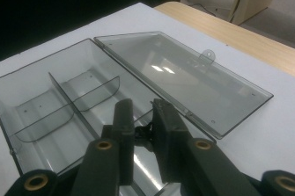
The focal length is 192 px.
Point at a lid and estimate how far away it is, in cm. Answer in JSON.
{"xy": [186, 79], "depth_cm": 24.3}
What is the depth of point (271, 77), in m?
0.239
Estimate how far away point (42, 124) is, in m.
0.189
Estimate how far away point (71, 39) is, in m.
0.315
